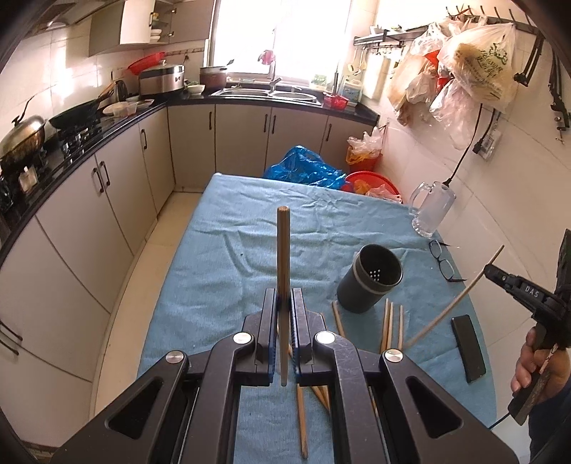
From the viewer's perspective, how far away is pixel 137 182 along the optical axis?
103.3 centimetres

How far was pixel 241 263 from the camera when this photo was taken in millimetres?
397

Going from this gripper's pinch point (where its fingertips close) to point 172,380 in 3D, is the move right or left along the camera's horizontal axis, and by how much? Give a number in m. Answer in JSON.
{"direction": "left", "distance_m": 0.036}

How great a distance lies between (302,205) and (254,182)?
15.0 centimetres

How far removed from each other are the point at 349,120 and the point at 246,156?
2.476 ft

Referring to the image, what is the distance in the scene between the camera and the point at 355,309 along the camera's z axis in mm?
351

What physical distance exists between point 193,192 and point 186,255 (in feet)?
4.82

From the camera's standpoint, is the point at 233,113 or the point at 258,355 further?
the point at 233,113

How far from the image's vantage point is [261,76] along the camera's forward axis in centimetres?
153.4

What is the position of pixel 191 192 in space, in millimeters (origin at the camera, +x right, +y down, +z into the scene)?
(-765, -377, 1680)

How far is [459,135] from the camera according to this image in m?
0.52

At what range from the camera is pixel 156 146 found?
3.820 ft

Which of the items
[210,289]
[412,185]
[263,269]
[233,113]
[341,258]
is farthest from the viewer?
[233,113]

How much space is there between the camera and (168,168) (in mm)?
1422

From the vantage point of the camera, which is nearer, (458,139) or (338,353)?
(338,353)

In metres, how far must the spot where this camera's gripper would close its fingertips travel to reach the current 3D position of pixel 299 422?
0.23

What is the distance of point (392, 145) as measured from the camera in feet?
3.55

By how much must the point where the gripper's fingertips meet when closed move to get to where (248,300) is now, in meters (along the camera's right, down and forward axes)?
(-0.058, 0.067, 0.217)

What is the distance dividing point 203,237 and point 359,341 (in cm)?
35.1

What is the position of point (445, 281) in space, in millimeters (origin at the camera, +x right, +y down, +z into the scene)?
(413, 110, 442)

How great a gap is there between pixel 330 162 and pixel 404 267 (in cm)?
120.3

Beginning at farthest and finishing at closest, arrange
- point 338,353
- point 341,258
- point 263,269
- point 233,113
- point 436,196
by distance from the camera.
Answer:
point 233,113 > point 436,196 > point 341,258 > point 263,269 > point 338,353

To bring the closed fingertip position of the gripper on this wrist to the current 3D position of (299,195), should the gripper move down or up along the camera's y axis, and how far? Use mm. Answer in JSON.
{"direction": "up", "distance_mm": 147}

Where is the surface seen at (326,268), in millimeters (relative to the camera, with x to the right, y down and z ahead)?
(82, 59, 420)

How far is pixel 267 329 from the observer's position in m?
0.09

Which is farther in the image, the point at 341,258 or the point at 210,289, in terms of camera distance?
the point at 341,258

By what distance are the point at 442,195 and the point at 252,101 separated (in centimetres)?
120.3
